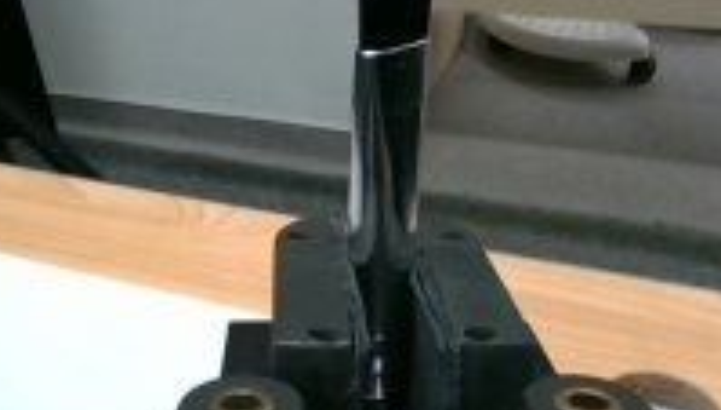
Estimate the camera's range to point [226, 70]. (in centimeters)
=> It's 154.9 cm away.
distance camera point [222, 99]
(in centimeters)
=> Estimated at 159.6 cm.
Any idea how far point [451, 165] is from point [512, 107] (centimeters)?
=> Best guess: 25.4 cm.
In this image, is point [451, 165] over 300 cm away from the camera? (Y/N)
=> N
